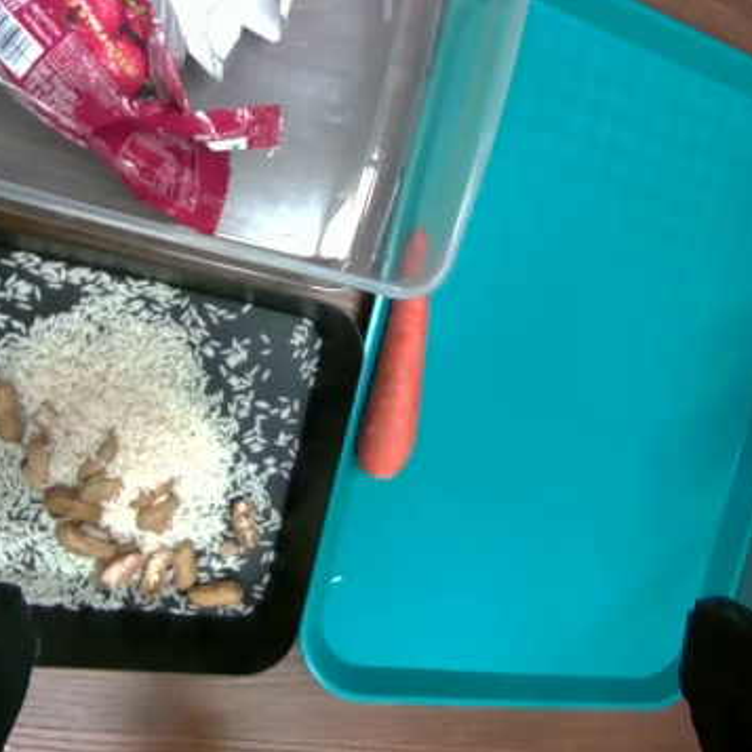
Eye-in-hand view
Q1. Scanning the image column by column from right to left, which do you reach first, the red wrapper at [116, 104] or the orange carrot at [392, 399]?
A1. the orange carrot

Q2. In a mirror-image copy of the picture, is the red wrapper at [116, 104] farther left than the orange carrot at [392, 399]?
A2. no

